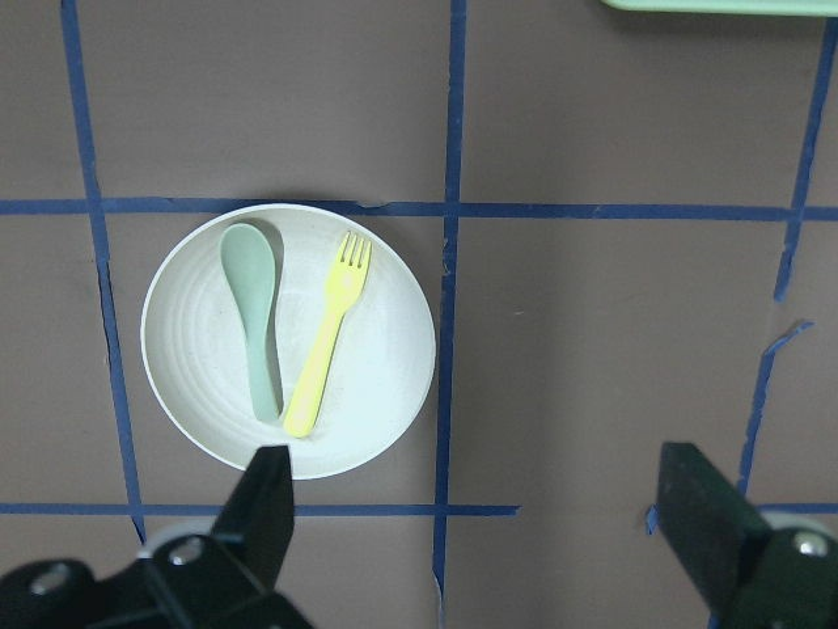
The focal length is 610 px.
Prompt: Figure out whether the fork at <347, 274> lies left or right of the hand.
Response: left

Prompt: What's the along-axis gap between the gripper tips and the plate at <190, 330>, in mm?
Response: 276 mm

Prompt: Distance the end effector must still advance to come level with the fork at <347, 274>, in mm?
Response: 268 mm

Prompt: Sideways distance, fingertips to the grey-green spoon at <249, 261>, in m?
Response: 0.141 m left

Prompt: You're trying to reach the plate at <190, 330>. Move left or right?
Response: left

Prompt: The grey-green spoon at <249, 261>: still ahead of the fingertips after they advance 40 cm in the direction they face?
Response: no

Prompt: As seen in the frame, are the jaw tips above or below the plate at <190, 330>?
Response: below

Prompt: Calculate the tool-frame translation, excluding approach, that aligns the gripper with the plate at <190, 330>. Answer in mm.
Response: 190 mm left; 32 mm down

